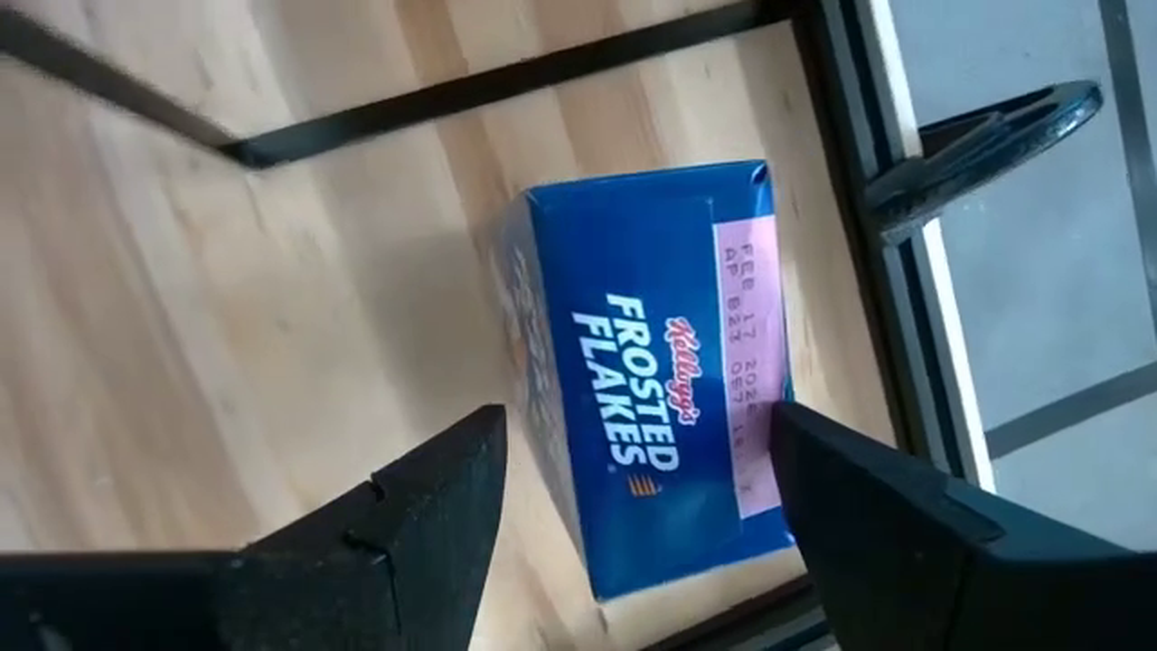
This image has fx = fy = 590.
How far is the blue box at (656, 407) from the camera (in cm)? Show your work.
Real size ≈ 6.6 cm
Edge pixels: (629, 173), (677, 579)
Size in pixels = sqrt((677 - 629)^2 + (579 - 173)^2) = 409 px
Distance = focal length * real size / size in pixels = 590 * 6.6 / 409 = 9.5 cm
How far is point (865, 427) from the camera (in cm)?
24.5
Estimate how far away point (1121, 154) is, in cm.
103.0
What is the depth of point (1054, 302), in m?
1.020
